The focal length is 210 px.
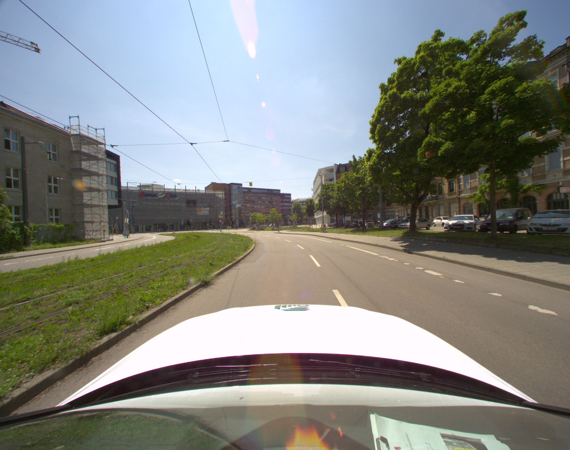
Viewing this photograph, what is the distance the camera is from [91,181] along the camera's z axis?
1014 inches

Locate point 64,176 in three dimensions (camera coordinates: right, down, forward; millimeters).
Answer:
(-25471, -5341, 24215)

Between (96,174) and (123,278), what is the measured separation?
1168 inches

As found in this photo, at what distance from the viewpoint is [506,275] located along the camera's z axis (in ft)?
19.8

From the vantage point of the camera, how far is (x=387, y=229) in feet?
82.6

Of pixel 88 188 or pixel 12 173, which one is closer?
pixel 12 173

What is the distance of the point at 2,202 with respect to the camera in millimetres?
16482

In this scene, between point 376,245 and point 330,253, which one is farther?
point 376,245

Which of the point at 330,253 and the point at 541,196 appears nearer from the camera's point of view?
the point at 330,253

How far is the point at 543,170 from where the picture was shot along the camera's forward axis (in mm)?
21793

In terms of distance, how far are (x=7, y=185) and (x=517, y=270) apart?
34991 millimetres

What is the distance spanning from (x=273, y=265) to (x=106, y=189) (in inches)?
1210

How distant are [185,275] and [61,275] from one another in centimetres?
406

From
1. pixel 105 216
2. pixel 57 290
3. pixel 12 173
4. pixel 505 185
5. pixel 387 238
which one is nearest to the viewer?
pixel 57 290

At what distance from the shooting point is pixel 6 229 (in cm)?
1504

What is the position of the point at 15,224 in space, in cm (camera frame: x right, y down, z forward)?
(-2038, 7, 1587)

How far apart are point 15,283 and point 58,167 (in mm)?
27225

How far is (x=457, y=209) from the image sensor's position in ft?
109

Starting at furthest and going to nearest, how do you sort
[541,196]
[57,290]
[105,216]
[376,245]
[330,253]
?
[105,216] > [541,196] > [376,245] > [330,253] > [57,290]

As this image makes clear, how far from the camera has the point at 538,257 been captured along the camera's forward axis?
719 centimetres

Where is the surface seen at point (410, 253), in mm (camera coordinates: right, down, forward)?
(6128, 1497, 10718)

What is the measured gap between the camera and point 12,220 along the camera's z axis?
1606 centimetres

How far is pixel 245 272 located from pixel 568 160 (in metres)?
31.1
